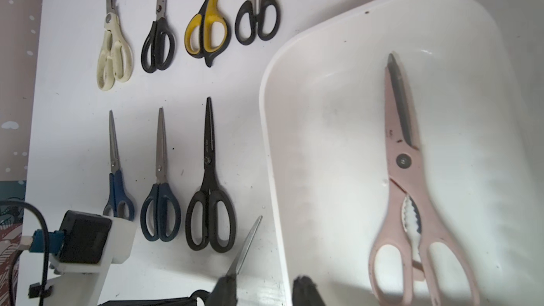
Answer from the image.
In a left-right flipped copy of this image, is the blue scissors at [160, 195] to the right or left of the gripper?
right
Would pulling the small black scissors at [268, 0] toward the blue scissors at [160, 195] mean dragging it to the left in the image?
yes
